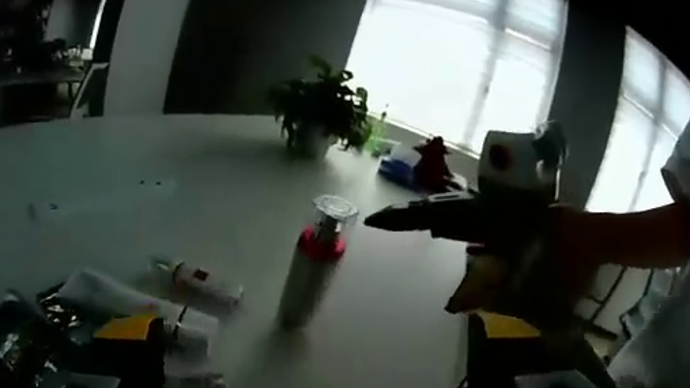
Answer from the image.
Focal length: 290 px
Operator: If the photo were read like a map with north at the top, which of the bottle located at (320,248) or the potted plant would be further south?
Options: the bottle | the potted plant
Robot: the bottle
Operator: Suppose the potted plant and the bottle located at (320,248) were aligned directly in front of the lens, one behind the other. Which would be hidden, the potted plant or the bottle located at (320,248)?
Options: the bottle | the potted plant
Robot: the potted plant
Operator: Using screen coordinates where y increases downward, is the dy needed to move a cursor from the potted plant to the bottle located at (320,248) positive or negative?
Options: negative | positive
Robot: positive
